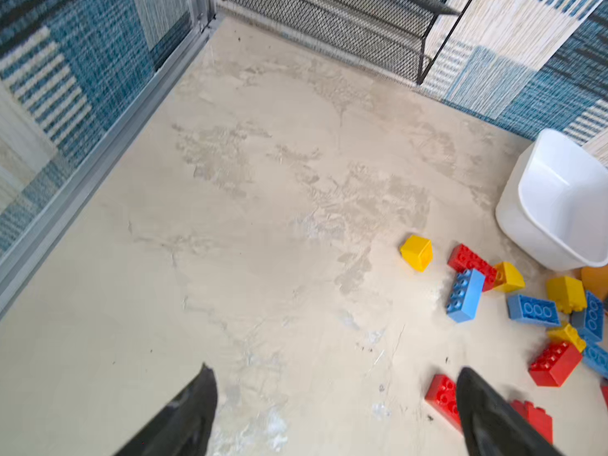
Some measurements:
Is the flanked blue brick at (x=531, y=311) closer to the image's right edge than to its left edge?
yes
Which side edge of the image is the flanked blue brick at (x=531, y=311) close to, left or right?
right
